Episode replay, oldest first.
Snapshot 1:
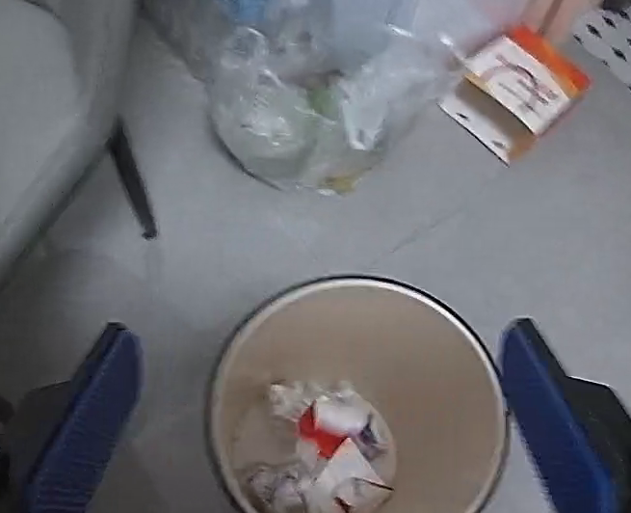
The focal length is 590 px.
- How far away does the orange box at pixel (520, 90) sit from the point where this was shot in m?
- Depth: 1.078 m.
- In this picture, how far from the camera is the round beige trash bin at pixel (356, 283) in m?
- Its depth is about 0.497 m.
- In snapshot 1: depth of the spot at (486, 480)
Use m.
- The depth is 0.442 m.
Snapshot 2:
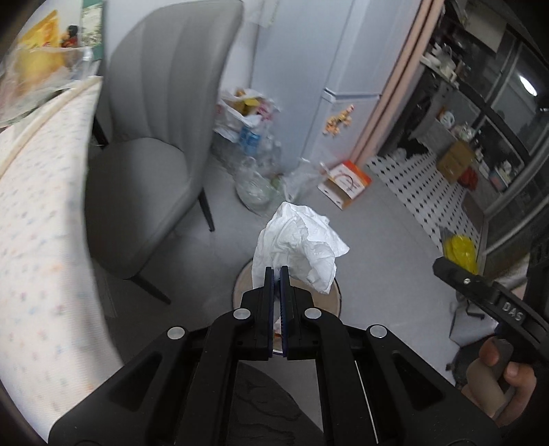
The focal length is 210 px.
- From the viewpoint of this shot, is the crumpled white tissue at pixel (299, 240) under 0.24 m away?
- yes
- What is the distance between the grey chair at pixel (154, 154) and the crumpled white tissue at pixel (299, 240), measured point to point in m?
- Straight line: 0.594 m.
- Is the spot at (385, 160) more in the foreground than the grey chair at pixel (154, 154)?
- no
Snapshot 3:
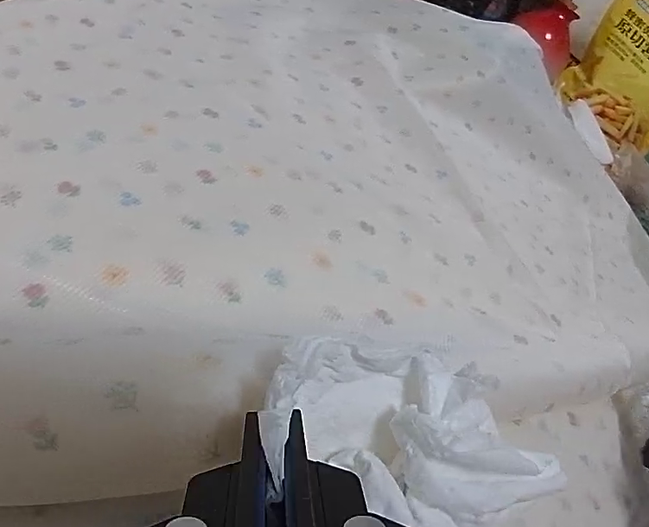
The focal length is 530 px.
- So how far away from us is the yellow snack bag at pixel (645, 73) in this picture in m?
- It's 0.632 m away.
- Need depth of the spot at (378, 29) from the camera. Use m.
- Close to 0.420 m.
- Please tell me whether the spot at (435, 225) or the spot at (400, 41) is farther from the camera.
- The spot at (400, 41) is farther.
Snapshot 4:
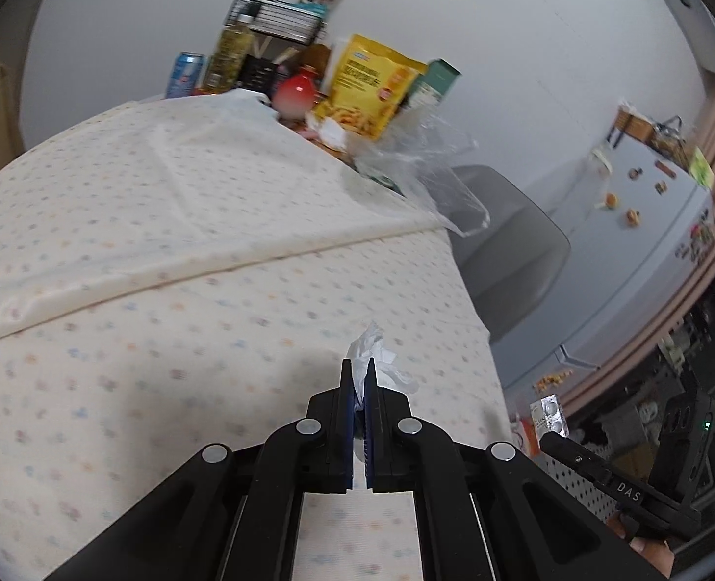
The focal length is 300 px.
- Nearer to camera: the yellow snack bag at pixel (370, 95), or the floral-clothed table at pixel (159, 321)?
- The floral-clothed table is the nearer one.
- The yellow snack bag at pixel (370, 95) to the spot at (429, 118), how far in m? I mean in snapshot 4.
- I'd say 0.331 m.
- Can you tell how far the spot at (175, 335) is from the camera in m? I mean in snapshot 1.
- Around 0.888 m.
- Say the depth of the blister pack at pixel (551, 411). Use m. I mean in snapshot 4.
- 0.198 m from the camera.
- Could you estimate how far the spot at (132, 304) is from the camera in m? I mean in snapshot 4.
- Around 0.172 m.
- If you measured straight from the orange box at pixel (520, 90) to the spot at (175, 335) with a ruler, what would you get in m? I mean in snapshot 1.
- Roughly 0.780 m.
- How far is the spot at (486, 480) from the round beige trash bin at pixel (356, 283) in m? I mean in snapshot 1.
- I get 0.199 m.
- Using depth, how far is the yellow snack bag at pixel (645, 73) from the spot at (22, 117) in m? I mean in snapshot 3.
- I'd say 0.772 m.
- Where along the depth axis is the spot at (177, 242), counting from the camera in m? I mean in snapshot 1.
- About 0.957 m.
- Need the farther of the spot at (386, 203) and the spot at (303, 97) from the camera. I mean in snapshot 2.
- The more distant is the spot at (386, 203).
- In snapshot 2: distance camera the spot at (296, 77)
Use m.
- Around 0.745 m.
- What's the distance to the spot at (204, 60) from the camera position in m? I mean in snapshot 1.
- 1.046 m.
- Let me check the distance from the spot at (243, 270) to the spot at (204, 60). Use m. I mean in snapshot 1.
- Looks like 0.406 m.
